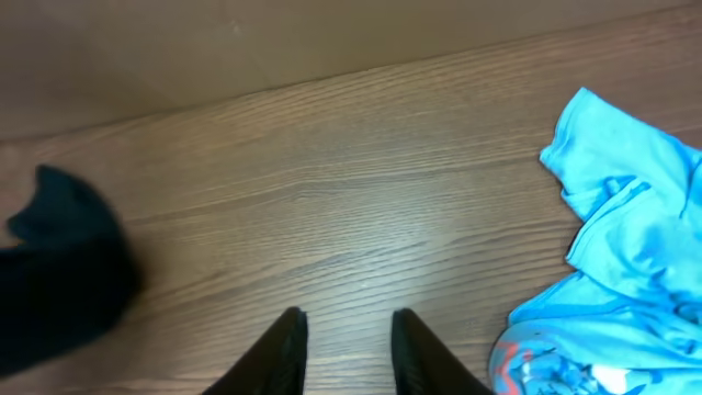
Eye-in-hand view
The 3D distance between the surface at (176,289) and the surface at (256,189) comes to 170 mm.
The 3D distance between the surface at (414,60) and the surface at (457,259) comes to 282 mm.
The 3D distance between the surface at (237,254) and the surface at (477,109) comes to 374 mm.
